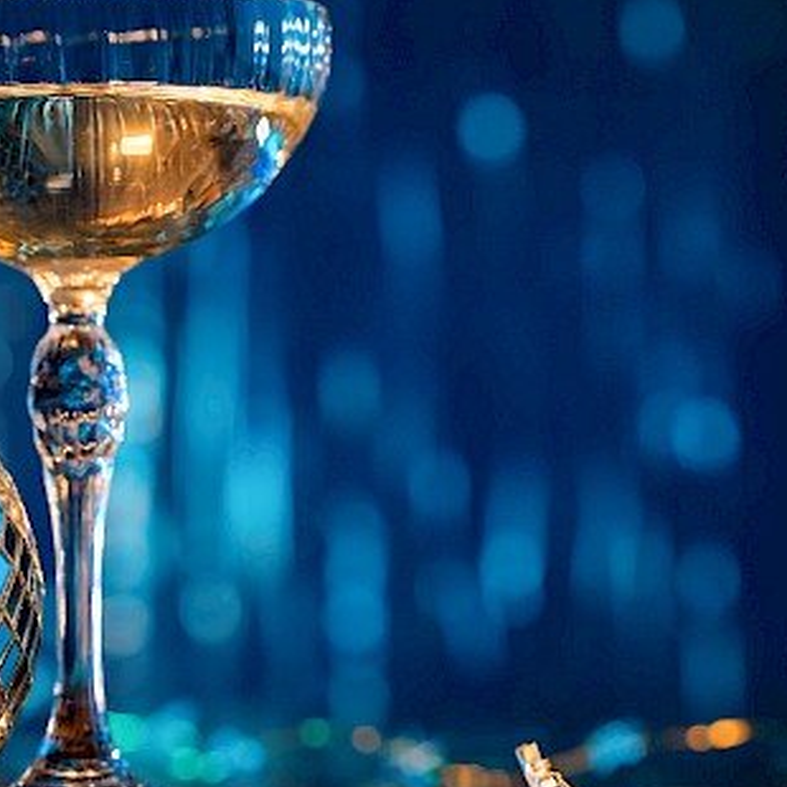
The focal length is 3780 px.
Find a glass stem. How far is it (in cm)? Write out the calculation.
Location: (79, 516)
Edge pixels: (79, 288), (79, 775)
Span in pixels = 775 - 288 = 487 px
Actual span ≈ 9.6 cm
Distance from the camera = focal length · actual span / span in pixels = 3780 · 9.6 / 487 = 74.5 cm
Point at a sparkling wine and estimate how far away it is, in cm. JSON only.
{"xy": [74, 163], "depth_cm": 71.5}
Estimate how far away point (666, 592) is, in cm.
93.2
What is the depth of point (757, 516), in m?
0.93
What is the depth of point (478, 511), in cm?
93.5
